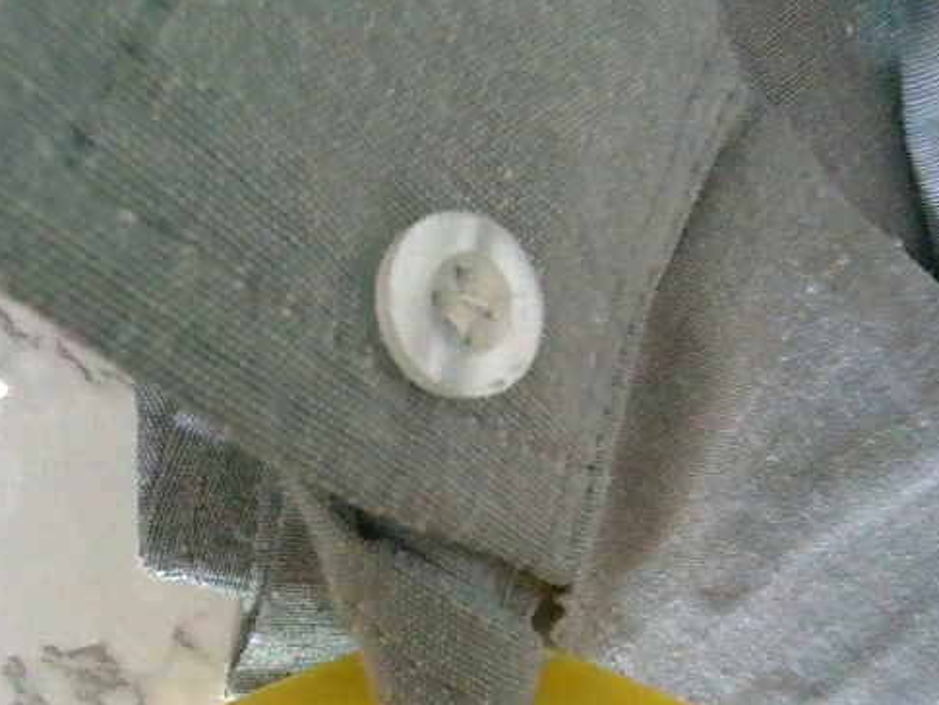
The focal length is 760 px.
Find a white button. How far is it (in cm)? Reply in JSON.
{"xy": [459, 299], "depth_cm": 5.9}
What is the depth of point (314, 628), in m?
0.084
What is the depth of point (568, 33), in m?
0.064
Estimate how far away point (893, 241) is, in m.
0.089
